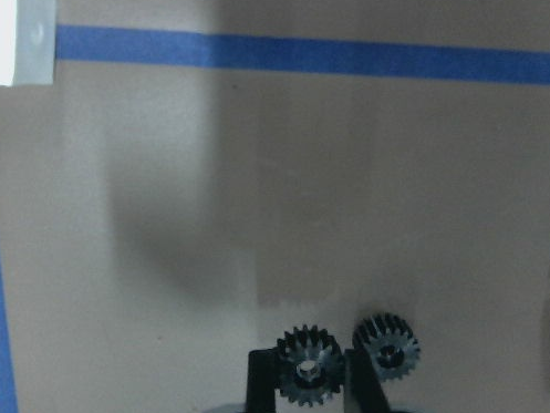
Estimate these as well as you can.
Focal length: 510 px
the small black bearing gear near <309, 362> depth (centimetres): 17.0
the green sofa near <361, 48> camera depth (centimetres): Can't see any green sofa.
